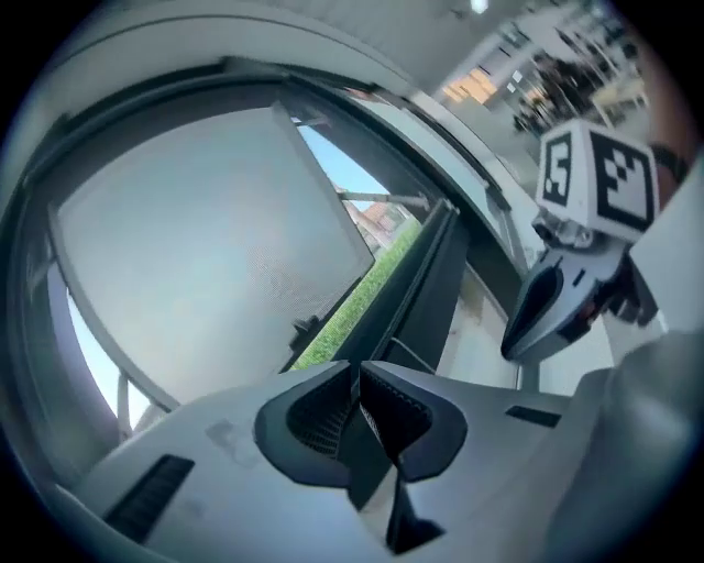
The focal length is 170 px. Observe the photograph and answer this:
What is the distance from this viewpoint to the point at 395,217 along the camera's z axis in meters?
0.519

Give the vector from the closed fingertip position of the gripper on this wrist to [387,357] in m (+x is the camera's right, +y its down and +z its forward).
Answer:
(0.023, 0.021, 0.041)

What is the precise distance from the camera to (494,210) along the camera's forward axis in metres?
1.305

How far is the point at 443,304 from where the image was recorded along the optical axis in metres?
0.228

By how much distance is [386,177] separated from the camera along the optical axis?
44.4cm

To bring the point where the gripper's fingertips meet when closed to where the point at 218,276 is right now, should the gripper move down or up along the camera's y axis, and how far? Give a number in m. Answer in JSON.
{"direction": "up", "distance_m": 0.064}

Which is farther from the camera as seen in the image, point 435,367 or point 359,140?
point 359,140

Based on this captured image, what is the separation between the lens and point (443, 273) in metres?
0.250

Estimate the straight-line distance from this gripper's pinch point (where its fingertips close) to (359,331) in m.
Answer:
0.047

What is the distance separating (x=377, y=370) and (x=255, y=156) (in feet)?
2.037

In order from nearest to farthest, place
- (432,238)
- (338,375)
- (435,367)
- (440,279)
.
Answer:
1. (338,375)
2. (435,367)
3. (440,279)
4. (432,238)

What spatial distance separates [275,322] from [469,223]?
60.0 centimetres

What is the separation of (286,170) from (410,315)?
57.1cm

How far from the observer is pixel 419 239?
0.864 feet

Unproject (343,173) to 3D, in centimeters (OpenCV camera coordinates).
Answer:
(-4.0, -37.0, 51.3)

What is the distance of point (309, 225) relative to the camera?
517 mm

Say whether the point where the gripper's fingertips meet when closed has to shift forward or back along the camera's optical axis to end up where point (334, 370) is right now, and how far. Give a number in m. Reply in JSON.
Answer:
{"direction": "back", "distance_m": 0.021}

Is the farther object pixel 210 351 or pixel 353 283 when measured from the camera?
pixel 353 283

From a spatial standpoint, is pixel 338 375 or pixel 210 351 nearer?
pixel 338 375

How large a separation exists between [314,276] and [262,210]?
24.9 cm

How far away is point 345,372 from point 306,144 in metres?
0.677

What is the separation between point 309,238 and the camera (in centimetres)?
51.5

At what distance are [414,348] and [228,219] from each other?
49.2 centimetres

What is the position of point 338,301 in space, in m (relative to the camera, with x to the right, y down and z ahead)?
(-0.058, 0.071, 0.555)

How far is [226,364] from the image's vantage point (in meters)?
0.321

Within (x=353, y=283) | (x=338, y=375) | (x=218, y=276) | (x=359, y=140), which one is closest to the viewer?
(x=338, y=375)

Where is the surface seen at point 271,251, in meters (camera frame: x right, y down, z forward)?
(-0.234, -0.083, 0.431)
